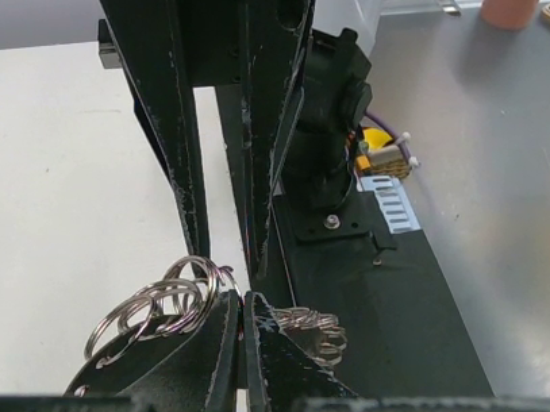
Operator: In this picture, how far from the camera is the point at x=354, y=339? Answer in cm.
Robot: 41.5 cm
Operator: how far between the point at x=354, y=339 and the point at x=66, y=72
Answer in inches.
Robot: 17.7 in
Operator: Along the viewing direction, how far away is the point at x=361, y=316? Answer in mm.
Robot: 428 mm
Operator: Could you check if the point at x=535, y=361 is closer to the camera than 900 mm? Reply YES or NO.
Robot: YES
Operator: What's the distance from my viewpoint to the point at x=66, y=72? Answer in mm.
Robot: 616 mm
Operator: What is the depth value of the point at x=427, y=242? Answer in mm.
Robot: 480 mm
